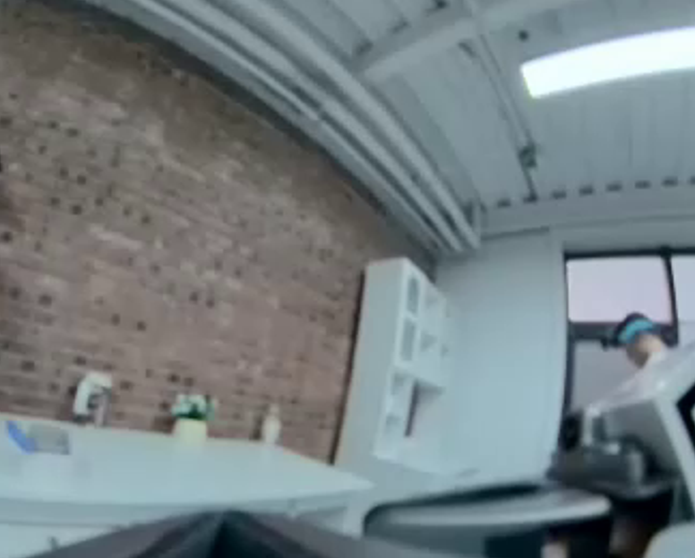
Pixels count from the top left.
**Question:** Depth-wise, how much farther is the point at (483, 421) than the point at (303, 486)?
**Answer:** approximately 172.8 cm

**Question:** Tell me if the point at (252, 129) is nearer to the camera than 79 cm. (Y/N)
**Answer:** N

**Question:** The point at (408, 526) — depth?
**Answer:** approximately 11.5 cm

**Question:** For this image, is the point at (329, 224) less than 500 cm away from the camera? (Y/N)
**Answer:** Y

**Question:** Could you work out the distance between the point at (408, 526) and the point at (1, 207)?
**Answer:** approximately 126.6 cm

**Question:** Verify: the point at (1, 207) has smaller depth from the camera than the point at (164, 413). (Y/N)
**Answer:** Y

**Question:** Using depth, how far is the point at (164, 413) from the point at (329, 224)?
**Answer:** approximately 142.8 cm

